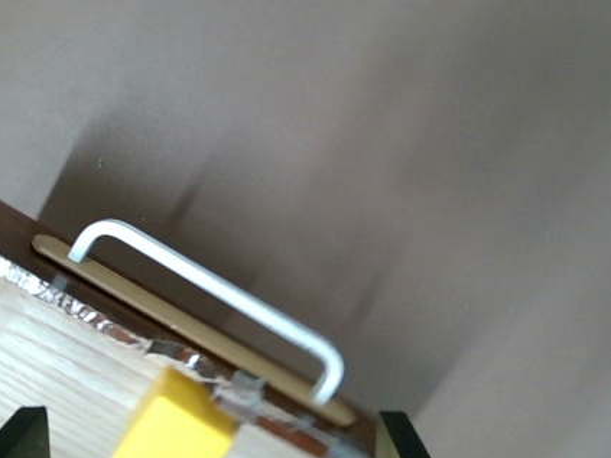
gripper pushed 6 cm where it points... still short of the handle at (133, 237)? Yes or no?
yes
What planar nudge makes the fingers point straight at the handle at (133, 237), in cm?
I'd say 5.3 cm left and 3.5 cm up.
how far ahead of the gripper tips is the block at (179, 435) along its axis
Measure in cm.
13.3 cm in the pointing direction.
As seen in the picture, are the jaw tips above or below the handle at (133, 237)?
The jaw tips appear below the handle at (133, 237) in the picture.
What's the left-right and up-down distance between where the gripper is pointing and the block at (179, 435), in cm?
The move is 2.9 cm left and 7.3 cm down.
